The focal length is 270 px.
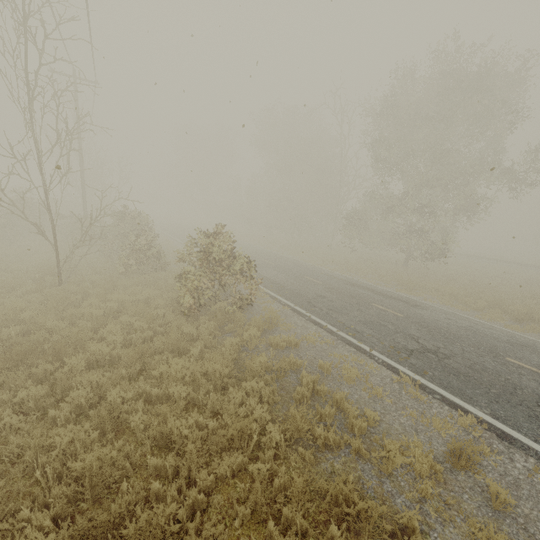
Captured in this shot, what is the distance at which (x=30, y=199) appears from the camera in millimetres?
20688

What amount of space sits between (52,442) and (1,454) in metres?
0.72

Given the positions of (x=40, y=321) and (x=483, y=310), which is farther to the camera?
(x=483, y=310)

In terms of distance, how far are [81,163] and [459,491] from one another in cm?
2621

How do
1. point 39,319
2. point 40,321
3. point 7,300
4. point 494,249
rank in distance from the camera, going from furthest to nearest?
point 494,249
point 7,300
point 39,319
point 40,321

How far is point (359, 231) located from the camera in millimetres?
22656

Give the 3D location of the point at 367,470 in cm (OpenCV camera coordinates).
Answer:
(164, 338, 455)

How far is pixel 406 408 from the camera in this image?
612cm

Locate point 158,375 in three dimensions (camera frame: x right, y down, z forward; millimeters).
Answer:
(-2494, 2362, 6023)

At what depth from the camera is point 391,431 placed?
5.42m

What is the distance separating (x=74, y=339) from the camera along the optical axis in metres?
7.16

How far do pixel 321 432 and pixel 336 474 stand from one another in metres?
0.67

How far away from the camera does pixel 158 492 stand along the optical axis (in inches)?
152

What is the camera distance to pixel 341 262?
22.7m

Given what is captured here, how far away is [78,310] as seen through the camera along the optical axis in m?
8.89

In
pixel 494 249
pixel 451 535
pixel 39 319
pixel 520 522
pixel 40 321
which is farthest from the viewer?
pixel 494 249

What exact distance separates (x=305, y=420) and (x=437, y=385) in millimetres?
3938

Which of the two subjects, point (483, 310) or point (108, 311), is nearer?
point (108, 311)

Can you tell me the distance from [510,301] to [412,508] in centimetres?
1695

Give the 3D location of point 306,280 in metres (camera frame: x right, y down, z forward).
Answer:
(2.12, 0.61, 15.62)

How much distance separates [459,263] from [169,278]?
29.6 m

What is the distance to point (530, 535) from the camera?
3.79 m

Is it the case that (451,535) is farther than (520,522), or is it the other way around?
(520,522)
